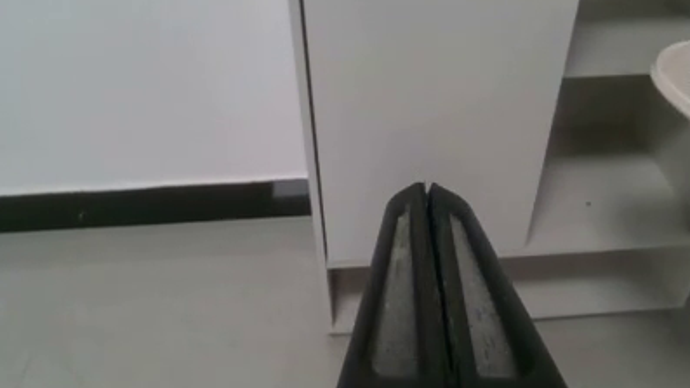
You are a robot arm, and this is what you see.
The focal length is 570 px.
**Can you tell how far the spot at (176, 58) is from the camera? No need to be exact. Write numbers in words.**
Seven hundred seventy-one millimetres

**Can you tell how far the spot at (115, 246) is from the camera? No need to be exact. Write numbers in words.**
Eight hundred seventy-nine millimetres

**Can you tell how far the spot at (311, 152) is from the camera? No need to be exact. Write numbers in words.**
Five hundred fifty-three millimetres

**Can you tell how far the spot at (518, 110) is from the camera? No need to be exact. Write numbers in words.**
Five hundred forty-five millimetres

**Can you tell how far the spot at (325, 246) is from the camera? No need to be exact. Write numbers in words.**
Six hundred thirty-four millimetres

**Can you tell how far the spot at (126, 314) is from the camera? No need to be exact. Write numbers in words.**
Seven hundred eighty-six millimetres

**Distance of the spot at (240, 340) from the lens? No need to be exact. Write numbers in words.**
Seven hundred forty-eight millimetres

